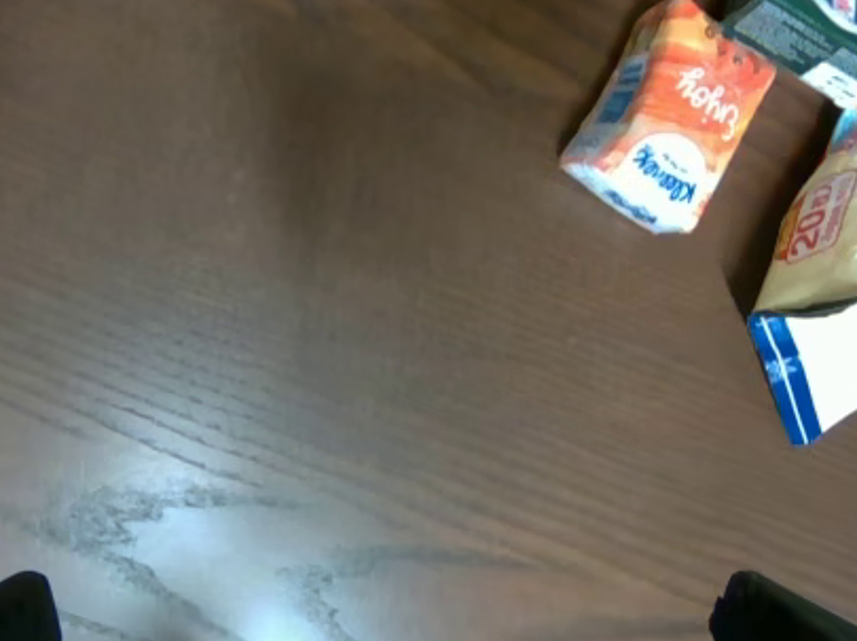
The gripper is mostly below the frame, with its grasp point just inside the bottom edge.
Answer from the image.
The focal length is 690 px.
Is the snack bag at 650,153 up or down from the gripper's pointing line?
Up.
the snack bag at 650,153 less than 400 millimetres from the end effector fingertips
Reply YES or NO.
YES.
